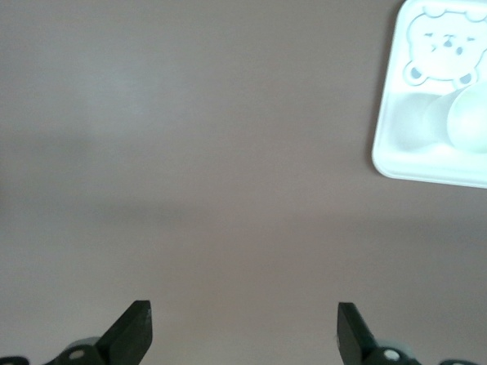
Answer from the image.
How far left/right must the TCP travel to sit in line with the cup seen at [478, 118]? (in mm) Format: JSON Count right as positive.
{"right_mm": 284}
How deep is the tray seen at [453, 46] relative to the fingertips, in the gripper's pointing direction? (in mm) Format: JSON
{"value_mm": 239}
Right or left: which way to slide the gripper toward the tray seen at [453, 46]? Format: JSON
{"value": "right"}
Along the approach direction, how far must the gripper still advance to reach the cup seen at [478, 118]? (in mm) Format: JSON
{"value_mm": 252}
